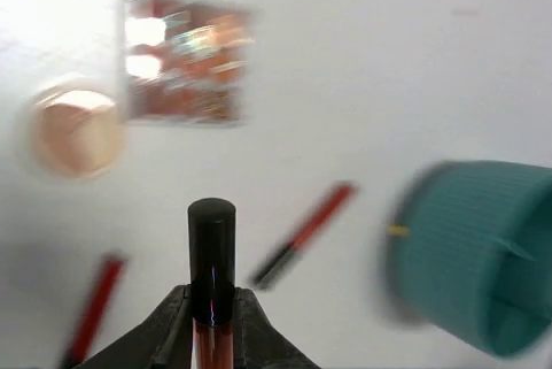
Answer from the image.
If someone dragged the black cap near x=211, y=216 to the slim red-and-black tube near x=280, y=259, would that drag bring the object closer to the camera or farther from it? Answer in JSON. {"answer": "farther"}
Is the black cap near x=211, y=216 less than 1 in wide from edge to edge? Answer in JSON. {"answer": true}
